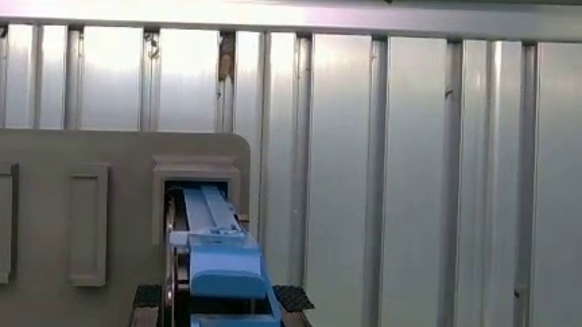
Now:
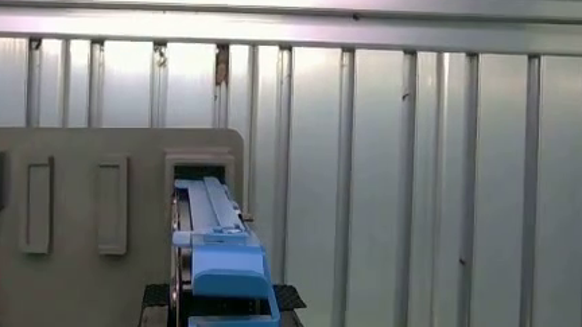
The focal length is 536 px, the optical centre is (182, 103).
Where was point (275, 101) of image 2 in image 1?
[291, 100]
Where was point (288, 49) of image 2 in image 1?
[307, 36]
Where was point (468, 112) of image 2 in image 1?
[523, 113]
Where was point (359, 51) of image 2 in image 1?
[392, 40]
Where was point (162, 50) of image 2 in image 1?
[154, 38]
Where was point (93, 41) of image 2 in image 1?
[71, 27]
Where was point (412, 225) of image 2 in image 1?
[457, 250]
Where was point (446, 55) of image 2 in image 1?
[498, 44]
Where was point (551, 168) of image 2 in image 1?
out of view
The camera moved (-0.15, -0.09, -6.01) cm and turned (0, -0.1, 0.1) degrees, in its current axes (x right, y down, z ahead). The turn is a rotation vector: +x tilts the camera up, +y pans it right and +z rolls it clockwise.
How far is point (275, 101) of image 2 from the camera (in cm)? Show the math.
Match in image 1: (291, 100)
Lens distortion: small
With the camera's turn undone = (291, 100) rotated by (0, 0.1, -0.1) degrees = (292, 100)
Disparity in x = 292 − 275 = 17 px
Pixels from centre = 292 − 182 = 110 px
Depth = (focal length × move right − pixels from centre × move ahead) ÷ disparity = (536 × (-0.15) − 110 × (-6.01)) ÷ 17 = (-80.4 − (-661.1)) ÷ 17 = 580.7 ÷ 17 = 34.2 cm
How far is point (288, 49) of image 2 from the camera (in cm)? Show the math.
Match in image 1: (307, 36)
Lens distortion: small
With the camera's turn undone = (307, 36) rotated by (0, 0.1, -0.1) degrees = (308, 36)
Disparity in x = 308 − 288 = 20 px
Pixels from centre = 308 − 182 = 126 px
Depth = (focal length × move right − pixels from centre × move ahead) ÷ disparity = (536 × (-0.15) − 126 × (-6.01)) ÷ 20 = (-80.4 − (-757.26)) ÷ 20 = 676.86 ÷ 20 = 33.8 cm
